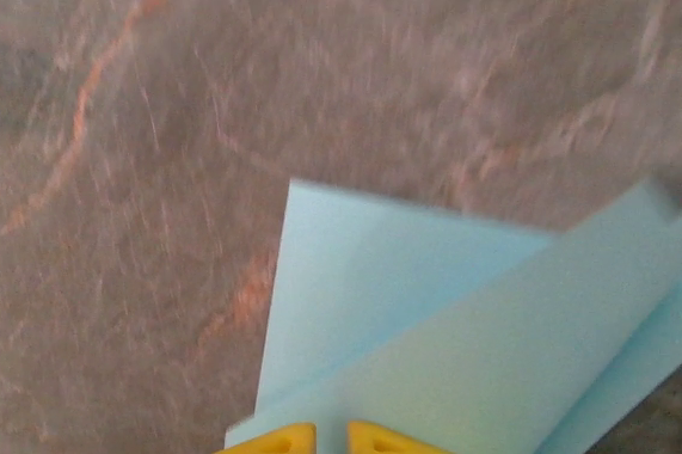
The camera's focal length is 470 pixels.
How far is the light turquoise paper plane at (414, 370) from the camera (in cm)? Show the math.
True span ≈ 8.3 cm
Edges: (263, 370), (669, 371)
Apparent span = √((669 − 263)² + (371 − 370)²) = 406 px
Distance = focal length × true span / apparent span = 470 × 8.3 / 406 = 9.6 cm
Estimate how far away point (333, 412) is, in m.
0.096
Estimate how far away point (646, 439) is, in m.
0.070
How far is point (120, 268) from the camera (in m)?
0.163
